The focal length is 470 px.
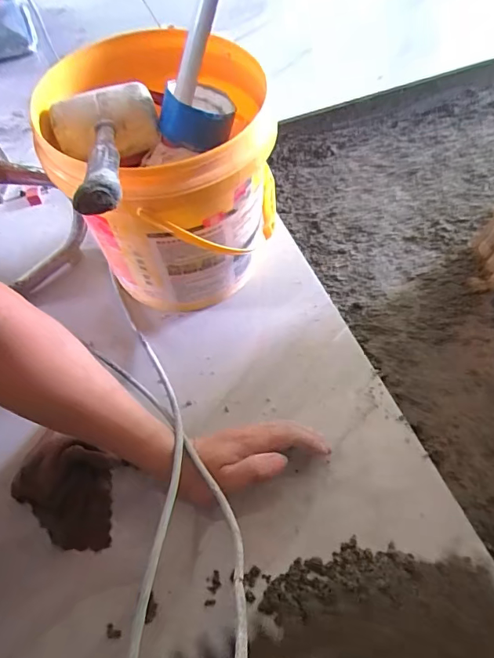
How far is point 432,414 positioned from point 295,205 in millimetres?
421

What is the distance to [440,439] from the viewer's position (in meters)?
0.594

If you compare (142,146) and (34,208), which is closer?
(142,146)

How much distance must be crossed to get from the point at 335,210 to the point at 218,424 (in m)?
0.462

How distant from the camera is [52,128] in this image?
47.3 centimetres

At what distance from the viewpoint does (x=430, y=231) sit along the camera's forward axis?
0.785 meters

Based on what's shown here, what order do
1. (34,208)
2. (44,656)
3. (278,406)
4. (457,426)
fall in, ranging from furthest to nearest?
(34,208), (457,426), (278,406), (44,656)

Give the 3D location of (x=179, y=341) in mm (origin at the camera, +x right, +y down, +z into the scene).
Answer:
(-87, 16, 598)

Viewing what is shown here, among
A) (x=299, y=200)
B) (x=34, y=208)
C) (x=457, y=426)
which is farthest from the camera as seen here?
(x=299, y=200)

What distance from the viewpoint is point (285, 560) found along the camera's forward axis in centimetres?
46.0

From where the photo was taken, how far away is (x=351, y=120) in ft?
2.914

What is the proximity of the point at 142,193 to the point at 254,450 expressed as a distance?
0.262m

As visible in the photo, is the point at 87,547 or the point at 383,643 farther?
the point at 87,547

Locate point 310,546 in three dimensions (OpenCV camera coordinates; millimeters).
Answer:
(63, 218, 466)

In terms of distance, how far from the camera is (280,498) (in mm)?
499

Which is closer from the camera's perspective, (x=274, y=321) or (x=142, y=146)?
(x=142, y=146)

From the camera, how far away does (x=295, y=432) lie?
462 millimetres

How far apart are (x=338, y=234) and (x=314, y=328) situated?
25.3 centimetres

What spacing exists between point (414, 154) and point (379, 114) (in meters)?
0.105

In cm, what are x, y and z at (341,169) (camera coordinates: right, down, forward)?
(17.6, -29.7, 86.7)

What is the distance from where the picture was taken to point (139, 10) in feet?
3.292

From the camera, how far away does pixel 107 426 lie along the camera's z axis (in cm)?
43.1

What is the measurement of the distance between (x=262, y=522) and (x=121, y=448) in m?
0.167
